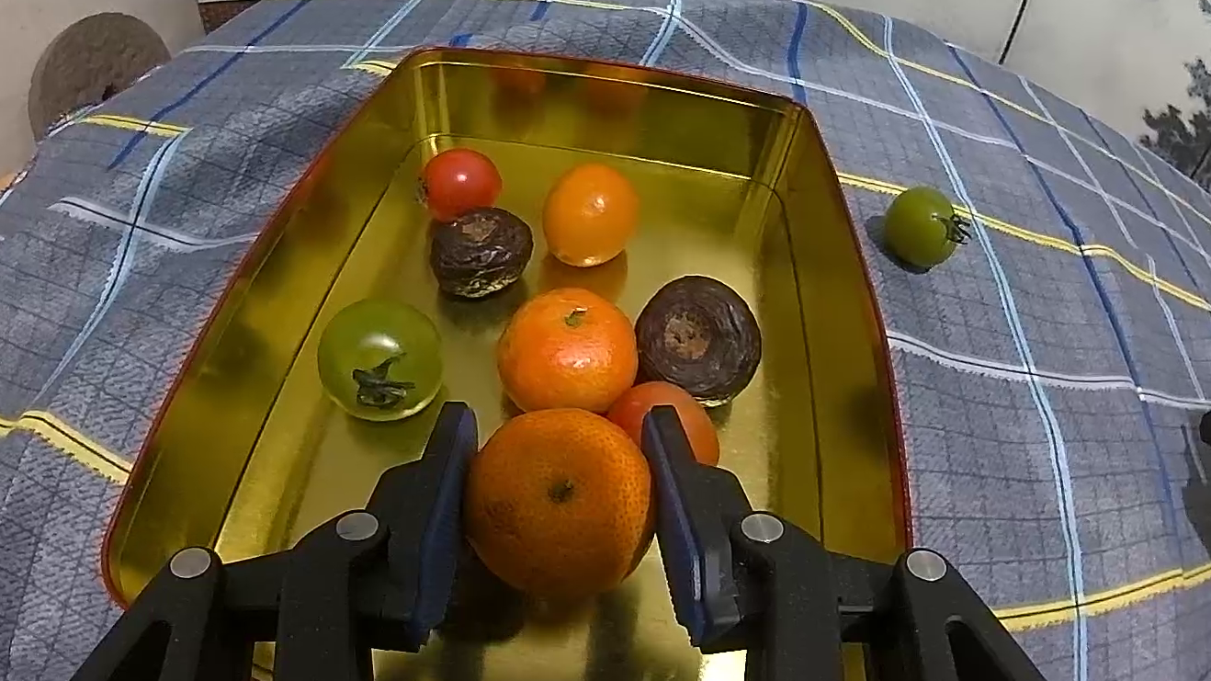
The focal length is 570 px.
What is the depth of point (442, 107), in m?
0.251
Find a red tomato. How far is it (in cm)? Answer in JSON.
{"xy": [458, 178], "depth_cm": 20.6}
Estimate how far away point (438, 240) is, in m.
0.192
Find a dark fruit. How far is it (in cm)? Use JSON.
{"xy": [698, 336], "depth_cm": 16.3}
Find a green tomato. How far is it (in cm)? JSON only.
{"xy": [377, 348], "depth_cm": 14.7}
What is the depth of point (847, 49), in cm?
38.7
